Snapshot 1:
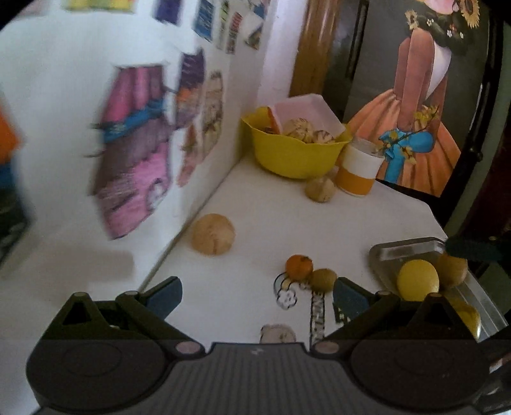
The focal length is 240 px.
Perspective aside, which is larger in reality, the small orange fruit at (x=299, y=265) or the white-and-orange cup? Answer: white-and-orange cup
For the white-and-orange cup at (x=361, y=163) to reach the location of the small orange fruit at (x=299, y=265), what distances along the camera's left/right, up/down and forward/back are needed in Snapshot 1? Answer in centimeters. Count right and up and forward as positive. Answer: -15.2, -15.4, -16.8
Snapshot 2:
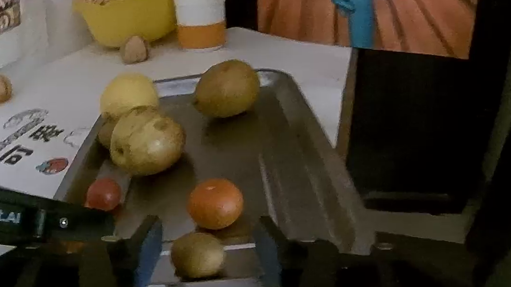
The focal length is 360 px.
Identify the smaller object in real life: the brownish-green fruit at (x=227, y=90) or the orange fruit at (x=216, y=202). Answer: orange fruit
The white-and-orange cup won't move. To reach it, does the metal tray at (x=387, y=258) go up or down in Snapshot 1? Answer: up
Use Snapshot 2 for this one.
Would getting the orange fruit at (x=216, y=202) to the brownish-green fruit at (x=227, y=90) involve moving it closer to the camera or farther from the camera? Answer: farther
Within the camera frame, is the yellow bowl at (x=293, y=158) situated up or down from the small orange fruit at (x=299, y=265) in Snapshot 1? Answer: up
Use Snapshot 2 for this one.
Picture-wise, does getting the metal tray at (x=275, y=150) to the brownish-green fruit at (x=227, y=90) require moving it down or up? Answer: up
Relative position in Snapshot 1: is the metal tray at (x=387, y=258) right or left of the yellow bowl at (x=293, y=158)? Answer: right
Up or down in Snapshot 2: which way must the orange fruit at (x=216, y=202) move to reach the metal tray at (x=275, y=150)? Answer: up
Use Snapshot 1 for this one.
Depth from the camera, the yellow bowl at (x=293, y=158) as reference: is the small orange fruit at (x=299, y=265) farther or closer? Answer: closer
